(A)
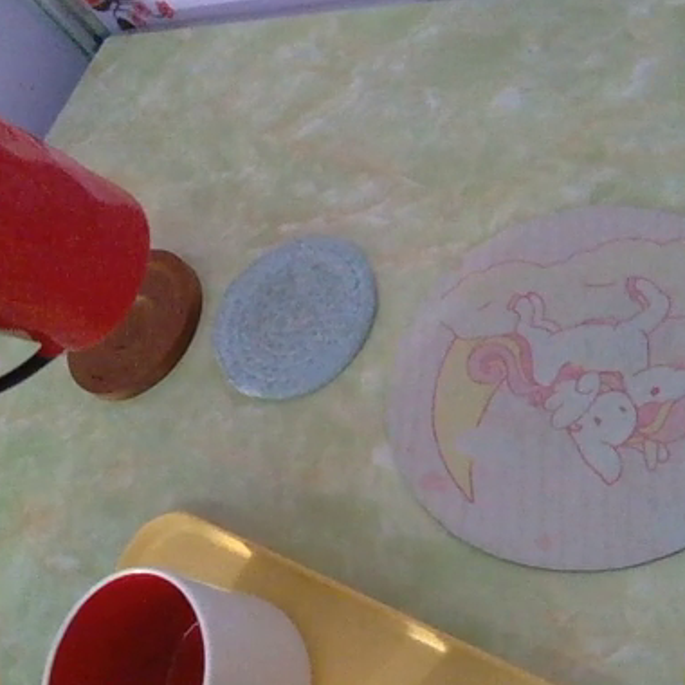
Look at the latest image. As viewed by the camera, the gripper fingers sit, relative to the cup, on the right.
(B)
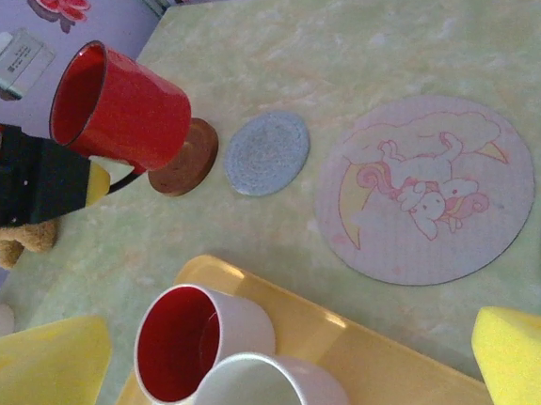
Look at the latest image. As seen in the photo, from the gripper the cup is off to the left.
